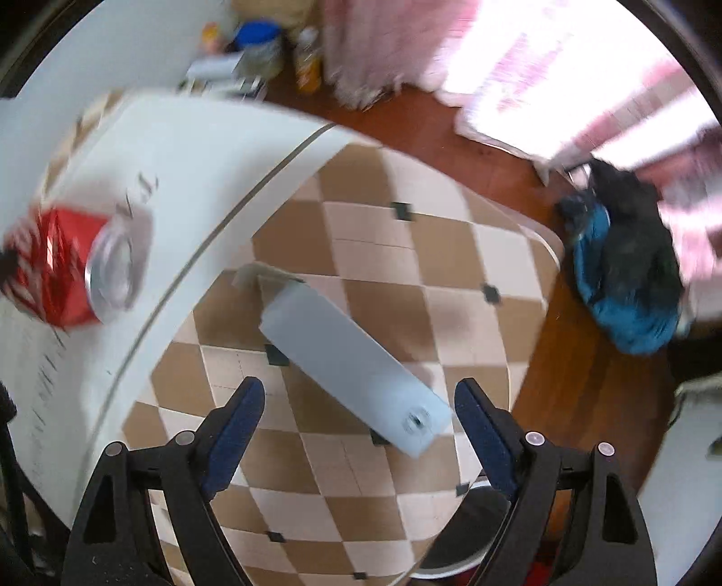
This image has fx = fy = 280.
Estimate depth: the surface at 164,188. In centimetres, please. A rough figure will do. 18 cm
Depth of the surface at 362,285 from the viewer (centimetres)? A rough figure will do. 19 cm
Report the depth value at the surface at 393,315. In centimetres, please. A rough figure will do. 19 cm
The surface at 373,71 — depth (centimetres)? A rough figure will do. 52 cm
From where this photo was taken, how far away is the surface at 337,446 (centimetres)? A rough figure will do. 18 cm
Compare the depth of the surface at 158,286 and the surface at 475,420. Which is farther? the surface at 158,286
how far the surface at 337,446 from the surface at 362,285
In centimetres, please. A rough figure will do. 11 cm
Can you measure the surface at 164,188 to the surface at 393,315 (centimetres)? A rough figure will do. 22 cm
